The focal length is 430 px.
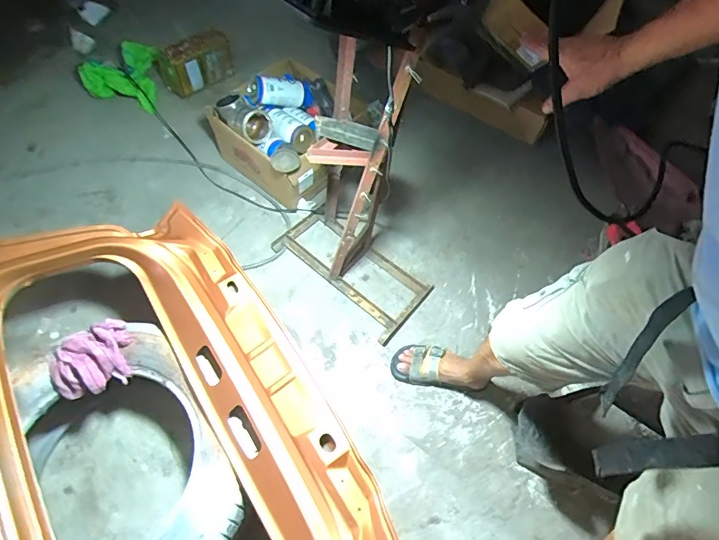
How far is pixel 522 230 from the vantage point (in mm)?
1478

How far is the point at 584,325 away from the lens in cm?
60.6

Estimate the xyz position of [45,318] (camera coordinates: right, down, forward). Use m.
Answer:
(-0.867, 0.134, 1.198)

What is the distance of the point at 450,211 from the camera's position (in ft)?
5.052

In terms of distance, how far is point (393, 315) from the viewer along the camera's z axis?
4.238 feet

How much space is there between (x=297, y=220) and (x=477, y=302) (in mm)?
629

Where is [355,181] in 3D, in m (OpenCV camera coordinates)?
(-0.012, -0.269, 1.329)

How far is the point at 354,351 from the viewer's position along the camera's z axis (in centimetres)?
123.3

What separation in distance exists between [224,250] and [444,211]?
2.667ft

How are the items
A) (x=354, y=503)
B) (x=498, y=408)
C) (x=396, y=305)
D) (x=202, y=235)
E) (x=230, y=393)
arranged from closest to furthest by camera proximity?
(x=354, y=503) < (x=230, y=393) < (x=202, y=235) < (x=498, y=408) < (x=396, y=305)

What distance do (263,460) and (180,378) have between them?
273 mm

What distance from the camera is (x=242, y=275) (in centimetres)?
102.6

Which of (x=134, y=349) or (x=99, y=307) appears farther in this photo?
(x=99, y=307)

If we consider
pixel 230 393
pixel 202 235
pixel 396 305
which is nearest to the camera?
pixel 230 393

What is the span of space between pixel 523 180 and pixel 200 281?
3.997 ft

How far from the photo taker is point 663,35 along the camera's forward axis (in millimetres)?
495

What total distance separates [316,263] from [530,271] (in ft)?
2.242

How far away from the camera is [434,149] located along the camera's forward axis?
1609 millimetres

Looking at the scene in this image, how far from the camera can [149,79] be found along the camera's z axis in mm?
1699

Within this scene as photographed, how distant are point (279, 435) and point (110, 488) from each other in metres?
0.491

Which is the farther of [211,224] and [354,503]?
[211,224]

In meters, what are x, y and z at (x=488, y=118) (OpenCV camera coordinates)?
(0.484, -0.568, 1.624)

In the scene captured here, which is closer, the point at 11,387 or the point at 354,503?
the point at 354,503
